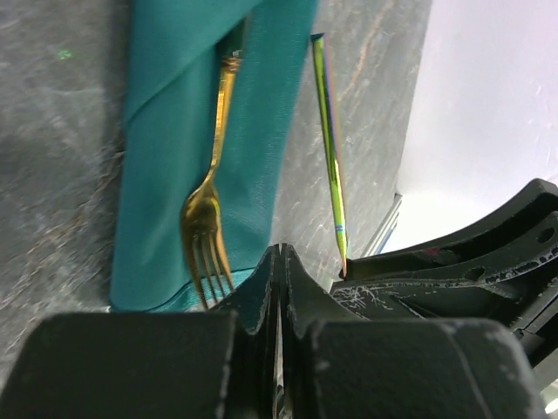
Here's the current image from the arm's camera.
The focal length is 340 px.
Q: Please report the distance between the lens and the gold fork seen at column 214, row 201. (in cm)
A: About 15.2 centimeters.
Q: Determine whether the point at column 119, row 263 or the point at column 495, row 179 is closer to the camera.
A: It's the point at column 119, row 263.
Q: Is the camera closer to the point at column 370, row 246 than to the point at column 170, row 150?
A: No.
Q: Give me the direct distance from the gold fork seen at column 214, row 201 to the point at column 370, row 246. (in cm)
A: It comes to 42.5 centimeters.
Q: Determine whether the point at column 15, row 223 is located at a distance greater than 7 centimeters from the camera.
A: Yes.
